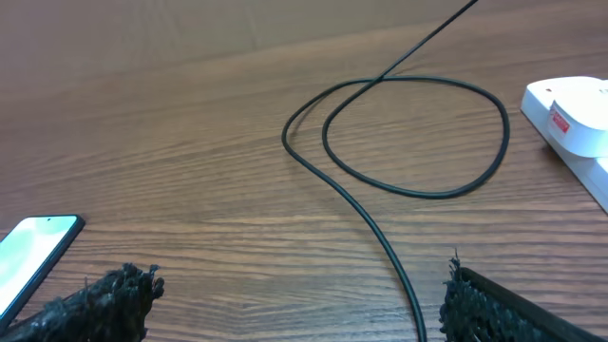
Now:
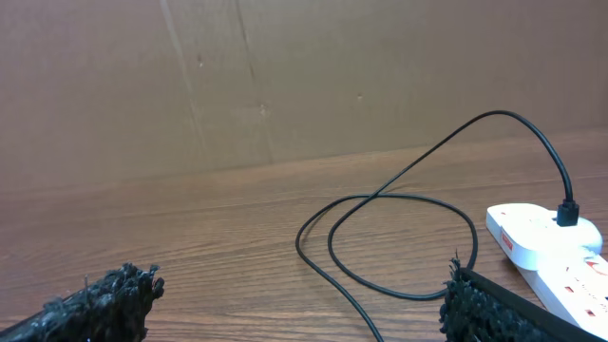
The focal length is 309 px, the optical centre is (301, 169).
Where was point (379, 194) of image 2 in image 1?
[385, 77]
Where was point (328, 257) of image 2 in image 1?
[322, 153]
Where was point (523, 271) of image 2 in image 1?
[574, 159]
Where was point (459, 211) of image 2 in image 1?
[486, 93]
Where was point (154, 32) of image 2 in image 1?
out of view
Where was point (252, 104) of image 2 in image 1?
out of view
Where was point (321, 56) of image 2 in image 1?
out of view
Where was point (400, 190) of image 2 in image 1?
[411, 72]
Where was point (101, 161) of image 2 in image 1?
[50, 55]
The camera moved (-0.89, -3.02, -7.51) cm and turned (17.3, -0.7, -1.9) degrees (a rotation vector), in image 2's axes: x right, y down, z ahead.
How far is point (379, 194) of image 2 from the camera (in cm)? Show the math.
Same point in image 1: (385, 77)
Lens distortion: small
Without the rotation = (385, 77) rotated by (-17.3, 0.7, 1.9) degrees = (387, 175)
Parallax in y = 175 − 194 = -19 px
Pixels from centre = 175 − 169 = 6 px
Depth = (focal length × move down − pixels from centre × move ahead) ÷ parallax = (309 × (-3.02) − 6 × (-7.51)) ÷ (-19) = (-933.18 − (-45.06)) ÷ (-19) = -888.12 ÷ (-19) = 46.7 cm
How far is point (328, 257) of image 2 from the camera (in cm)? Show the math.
Same point in image 1: (322, 153)
Lens distortion: small
Without the rotation = (322, 153) rotated by (-17.3, 0.7, 1.9) degrees = (325, 249)
Parallax in y = 249 − 257 = -8 px, too small to triangulate
Estimated depth ≈ 37.2 cm
